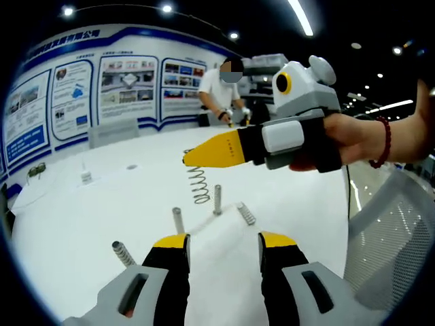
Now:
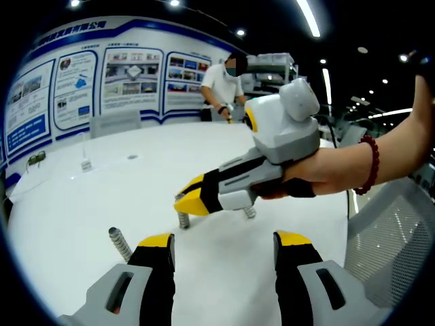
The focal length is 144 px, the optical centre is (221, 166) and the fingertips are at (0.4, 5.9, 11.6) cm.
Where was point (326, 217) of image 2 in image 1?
[325, 218]
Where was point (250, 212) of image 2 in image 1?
[250, 219]
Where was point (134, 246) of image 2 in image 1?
[145, 250]
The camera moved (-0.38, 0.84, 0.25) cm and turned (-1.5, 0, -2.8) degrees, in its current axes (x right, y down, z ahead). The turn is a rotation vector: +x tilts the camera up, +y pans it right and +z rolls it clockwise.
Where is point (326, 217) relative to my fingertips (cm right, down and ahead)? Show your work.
Match in image 1: (325, 218)
Lens distortion: too large to triangulate
Estimated depth: about 22.2 cm
Right of the camera: about 21.5 cm
Down from the camera: about 10.4 cm
Offset = (right, down, depth) - fingertips = (21.5, 10.4, 22.2) - (0.4, 5.9, 11.6) = (21.1, 4.5, 10.6) cm
Between the fingers? no
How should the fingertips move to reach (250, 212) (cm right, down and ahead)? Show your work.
Match in image 1: (250, 219)
Lens distortion: small
With the camera's turn undone = (250, 219) rotated by (1.5, 0, 2.8) degrees = (247, 216)
Parallax in y = 216 - 212 = 4 px, too small to triangulate
Estimated depth: about 23.4 cm
Right of the camera: about 5.0 cm
Down from the camera: about 7.8 cm
Offset = (right, down, depth) - fingertips = (5.0, 7.8, 23.4) - (0.4, 5.9, 11.6) = (4.6, 1.9, 11.8) cm
Between the fingers? no
